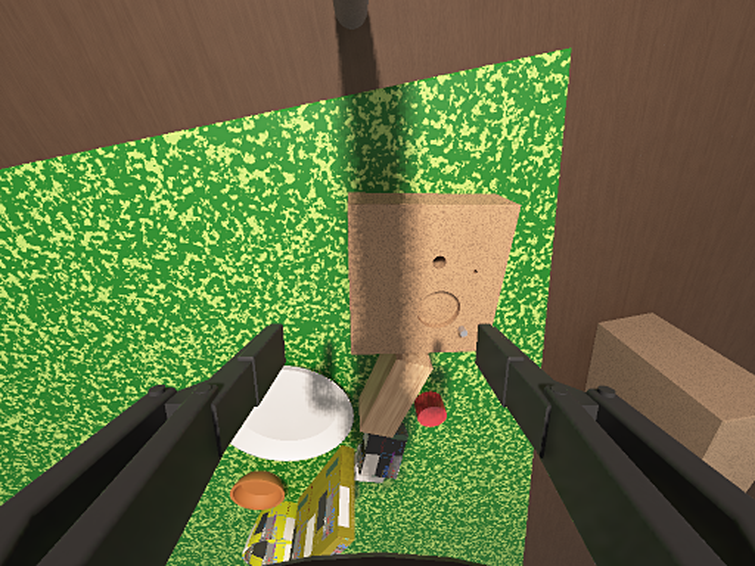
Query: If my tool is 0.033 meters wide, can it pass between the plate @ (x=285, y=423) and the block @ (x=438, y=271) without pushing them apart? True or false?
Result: true
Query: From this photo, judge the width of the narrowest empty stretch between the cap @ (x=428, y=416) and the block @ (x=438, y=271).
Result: 0.114 meters
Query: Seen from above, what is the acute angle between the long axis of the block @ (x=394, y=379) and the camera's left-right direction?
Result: 69°
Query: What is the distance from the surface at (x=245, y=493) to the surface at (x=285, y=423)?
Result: 0.183 meters
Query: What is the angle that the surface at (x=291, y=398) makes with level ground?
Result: 0°
